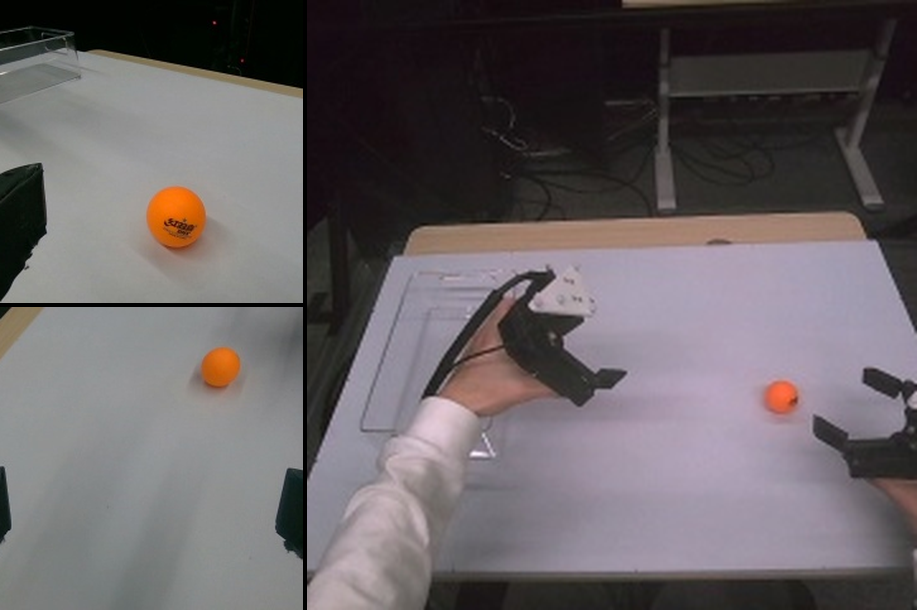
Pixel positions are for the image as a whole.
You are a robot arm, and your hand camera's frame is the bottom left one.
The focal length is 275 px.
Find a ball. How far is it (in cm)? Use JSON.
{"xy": [221, 366], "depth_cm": 28.2}
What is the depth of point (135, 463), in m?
0.282
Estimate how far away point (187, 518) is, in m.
0.245
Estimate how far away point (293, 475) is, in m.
0.076
